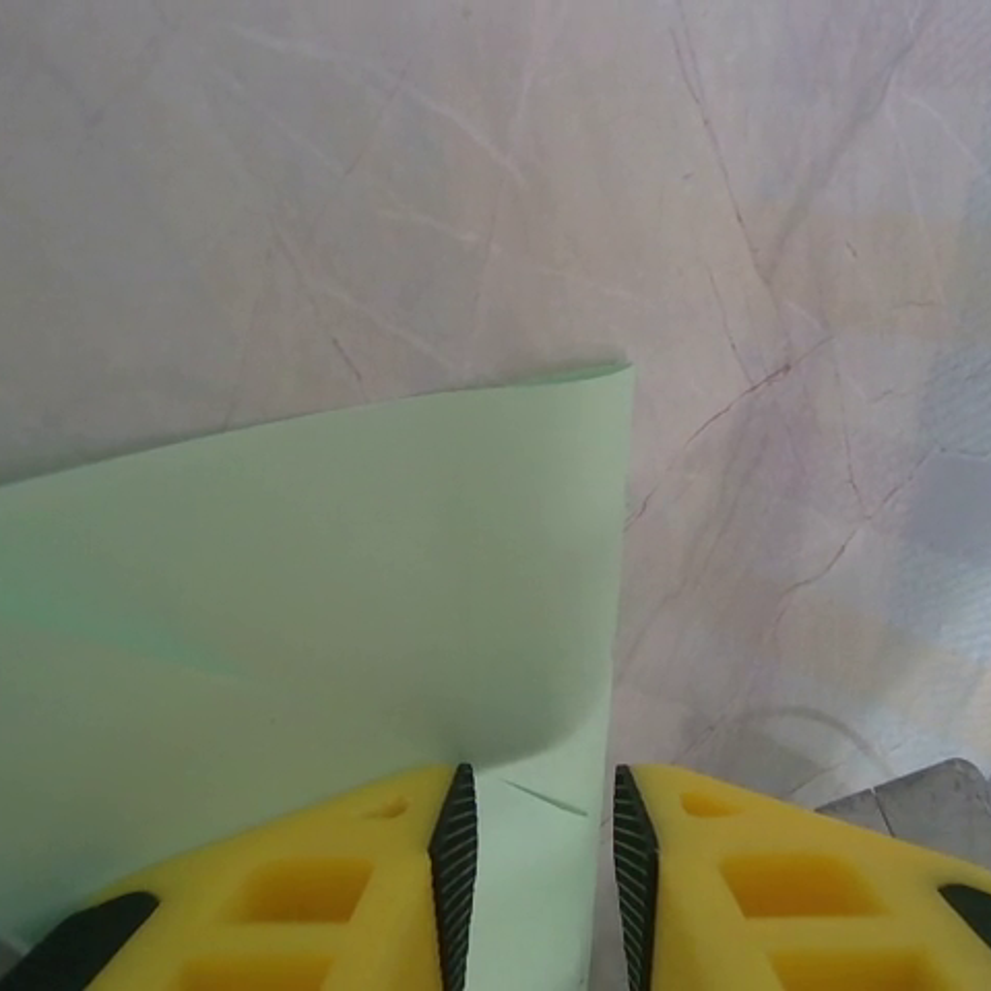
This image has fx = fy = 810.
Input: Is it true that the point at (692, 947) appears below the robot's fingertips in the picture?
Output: yes
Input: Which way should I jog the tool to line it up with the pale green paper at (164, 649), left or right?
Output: left
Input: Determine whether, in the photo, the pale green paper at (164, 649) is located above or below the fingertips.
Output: above
